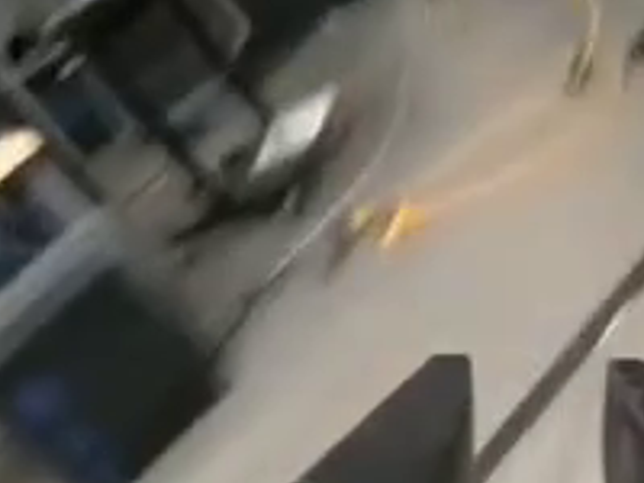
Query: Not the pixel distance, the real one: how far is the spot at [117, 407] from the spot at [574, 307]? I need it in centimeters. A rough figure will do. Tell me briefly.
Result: From the spot at [117, 407] to the spot at [574, 307] it is 137 cm.
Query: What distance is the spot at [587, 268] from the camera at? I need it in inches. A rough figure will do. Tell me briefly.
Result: The spot at [587, 268] is at a depth of 92 in.
